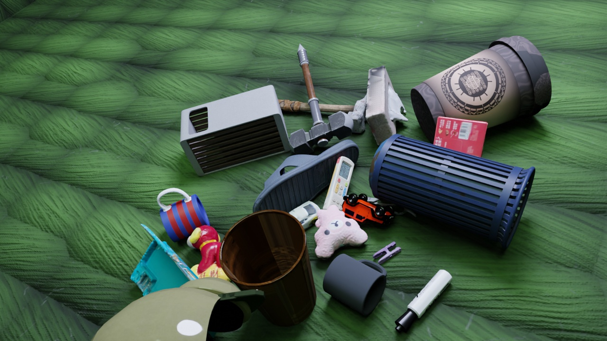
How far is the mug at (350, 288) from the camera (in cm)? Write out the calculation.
Endpoints: (328, 266), (381, 298)
Physical size: about 10.2 cm
Apparent size = sqrt((381 - 328)^2 + (298 - 266)^2) = 62 px
Focal length: about 440 px
Distance from the camera = focal length * physical size / apparent size = 440 * 10.2 / 62 = 72.4 cm
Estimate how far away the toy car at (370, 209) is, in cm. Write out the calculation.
Endpoints: (342, 207), (394, 210)
Physical size: about 9.7 cm
Apparent size = sqrt((394 - 342)^2 + (210 - 207)^2) = 52 px
Distance from the camera = focal length * physical size / apparent size = 440 * 9.7 / 52 = 82.1 cm
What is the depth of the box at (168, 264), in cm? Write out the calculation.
Endpoints: (141, 224), (193, 280)
Physical size: about 13.4 cm
Apparent size = sqrt((193 - 141)^2 + (280 - 224)^2) = 76 px
Distance from the camera = focal length * physical size / apparent size = 440 * 13.4 / 76 = 77.6 cm
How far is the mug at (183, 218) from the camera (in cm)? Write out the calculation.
Endpoints: (166, 189), (187, 237)
Physical size: about 10.7 cm
Apparent size = sqrt((187 - 166)^2 + (237 - 189)^2) = 52 px
Distance from the camera = focal length * physical size / apparent size = 440 * 10.7 / 52 = 90.5 cm
